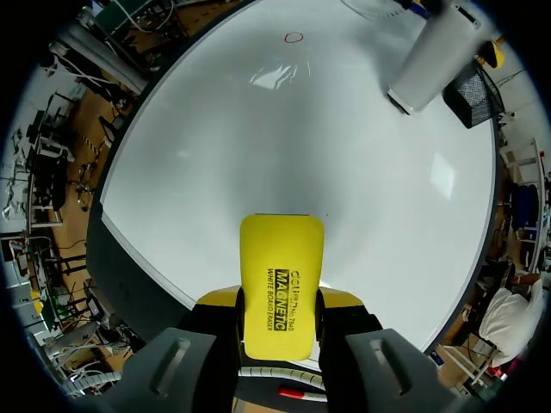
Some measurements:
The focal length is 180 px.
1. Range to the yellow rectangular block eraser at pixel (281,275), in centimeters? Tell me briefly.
Measured from the camera, the yellow rectangular block eraser at pixel (281,275) is 9.2 cm away.
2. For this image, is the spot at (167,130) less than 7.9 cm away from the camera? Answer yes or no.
No.
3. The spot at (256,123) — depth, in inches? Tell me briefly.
The estimated depth of the spot at (256,123) from the camera is 6.9 in.
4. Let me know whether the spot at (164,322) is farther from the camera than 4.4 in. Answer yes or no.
Yes.
